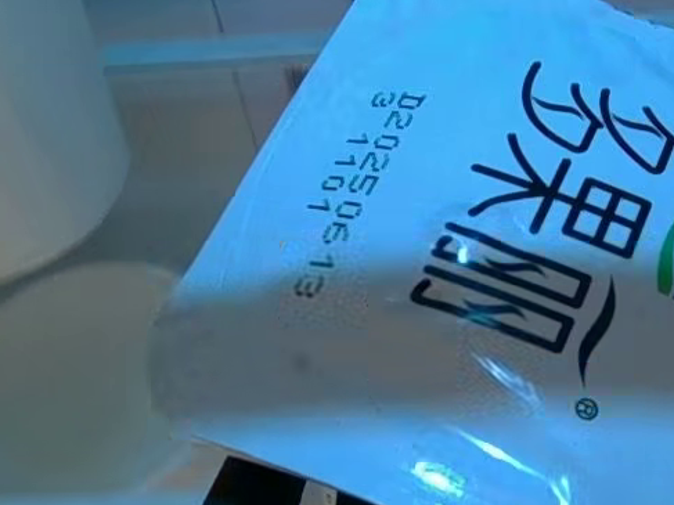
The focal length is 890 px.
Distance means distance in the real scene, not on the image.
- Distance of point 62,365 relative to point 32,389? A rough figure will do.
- Roughly 1 centimeter.
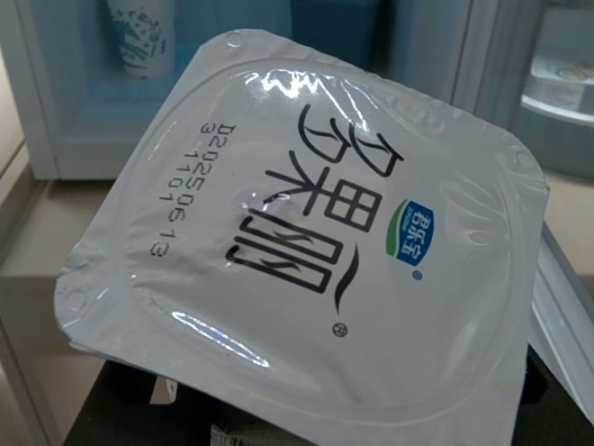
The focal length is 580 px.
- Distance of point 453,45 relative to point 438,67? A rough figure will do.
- Roughly 4 centimeters.
